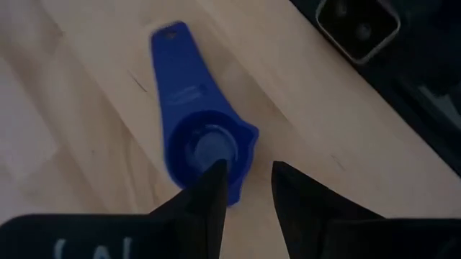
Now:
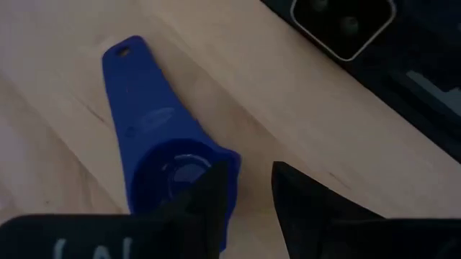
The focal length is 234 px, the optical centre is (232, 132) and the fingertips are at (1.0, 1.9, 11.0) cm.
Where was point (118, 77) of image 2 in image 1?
[164, 55]
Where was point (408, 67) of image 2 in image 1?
[413, 77]
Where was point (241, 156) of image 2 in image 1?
[259, 130]
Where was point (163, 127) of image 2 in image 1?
[198, 101]
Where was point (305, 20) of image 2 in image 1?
[327, 24]
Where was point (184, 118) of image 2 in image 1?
[214, 94]
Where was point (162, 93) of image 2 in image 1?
[200, 72]
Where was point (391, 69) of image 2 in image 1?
[397, 75]
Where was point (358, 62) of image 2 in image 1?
[368, 65]
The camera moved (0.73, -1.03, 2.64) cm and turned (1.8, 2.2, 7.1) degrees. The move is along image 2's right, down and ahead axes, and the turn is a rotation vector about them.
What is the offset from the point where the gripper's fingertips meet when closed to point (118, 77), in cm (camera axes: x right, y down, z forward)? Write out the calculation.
In image 1: (164, 55)
Lens distortion: small
With the camera's turn undone = (164, 55) rotated by (-1.8, -2.2, -7.1) degrees = (146, 72)
Disparity in x = 146 - 118 = 28 px
Pixels from centre = 146 - 232 = -86 px
Depth = (focal length · move right - pixels from centre · move ahead) / disparity = (234 · 0.73 - (-86) · 2.64) / 28 = (170.82 - (-227.04)) / 28 = 397.86 / 28 = 14.2 cm
Right of the camera = (x - centre x) · depth / focal length = (118 - 232) · 14.2 / 234 = -6.9 cm
Down from the camera = (y - centre y) · depth / focal length = (77 - 132) · 14.2 / 234 = -3.3 cm
From the fingertips = (right, down, depth) - fingertips = (-6.9, -3.3, 14.2) - (1.0, 1.9, 11.0) = (-7.9, -5.2, 3.2) cm
Between the fingers? no
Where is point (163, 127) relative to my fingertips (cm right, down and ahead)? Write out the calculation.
In image 1: (198, 101)
Lens distortion: small
With the camera's turn undone = (198, 101) rotated by (-1.8, -2.2, -7.1) degrees = (186, 113)
Disparity in x = 186 - 163 = 23 px
Pixels from centre = 186 - 232 = -46 px
Depth = (focal length · move right - pixels from centre · move ahead) / disparity = (234 · 0.73 - (-46) · 2.64) / 23 = (170.82 - (-121.44)) / 23 = 292.26 / 23 = 12.7 cm
Right of the camera = (x - centre x) · depth / focal length = (163 - 232) · 12.7 / 234 = -3.7 cm
Down from the camera = (y - centre y) · depth / focal length = (127 - 132) · 12.7 / 234 = -0.3 cm
From the fingertips = (right, down, depth) - fingertips = (-3.7, -0.3, 12.7) - (1.0, 1.9, 11.0) = (-4.7, -2.2, 1.7) cm
Between the fingers? no
